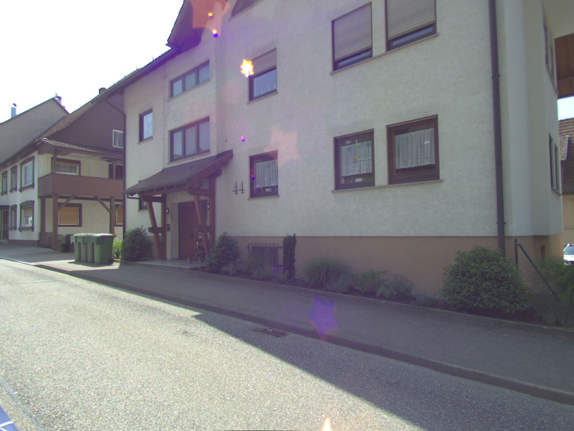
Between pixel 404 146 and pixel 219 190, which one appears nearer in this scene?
pixel 404 146

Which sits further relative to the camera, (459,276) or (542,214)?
(542,214)

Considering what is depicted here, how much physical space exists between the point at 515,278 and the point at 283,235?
5357 mm

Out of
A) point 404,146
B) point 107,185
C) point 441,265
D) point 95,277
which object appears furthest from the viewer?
point 107,185

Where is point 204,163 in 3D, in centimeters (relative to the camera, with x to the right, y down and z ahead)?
(-269, -163, 1141)

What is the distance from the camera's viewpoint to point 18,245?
2249 centimetres

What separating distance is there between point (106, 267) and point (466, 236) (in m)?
11.2

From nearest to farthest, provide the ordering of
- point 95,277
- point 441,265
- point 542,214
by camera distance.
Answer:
point 441,265 < point 542,214 < point 95,277

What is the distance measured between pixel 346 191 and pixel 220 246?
374 centimetres

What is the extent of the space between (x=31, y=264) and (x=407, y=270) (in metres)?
14.5

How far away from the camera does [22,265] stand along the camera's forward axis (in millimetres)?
13976

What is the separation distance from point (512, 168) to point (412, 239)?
2104mm

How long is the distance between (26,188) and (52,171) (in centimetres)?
570

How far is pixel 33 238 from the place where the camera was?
66.9 feet

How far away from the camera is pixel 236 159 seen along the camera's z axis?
10.9 meters

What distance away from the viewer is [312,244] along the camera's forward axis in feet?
29.7

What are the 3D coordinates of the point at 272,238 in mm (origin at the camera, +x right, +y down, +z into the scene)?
(-421, 615, 9890)

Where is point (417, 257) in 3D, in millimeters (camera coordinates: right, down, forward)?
(2600, 817, 7415)

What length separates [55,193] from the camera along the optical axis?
1844 centimetres

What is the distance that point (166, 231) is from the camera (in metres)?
12.7

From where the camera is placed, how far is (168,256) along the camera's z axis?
1263 centimetres

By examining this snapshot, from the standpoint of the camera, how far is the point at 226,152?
36.8 ft

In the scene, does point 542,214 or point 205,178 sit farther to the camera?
point 205,178
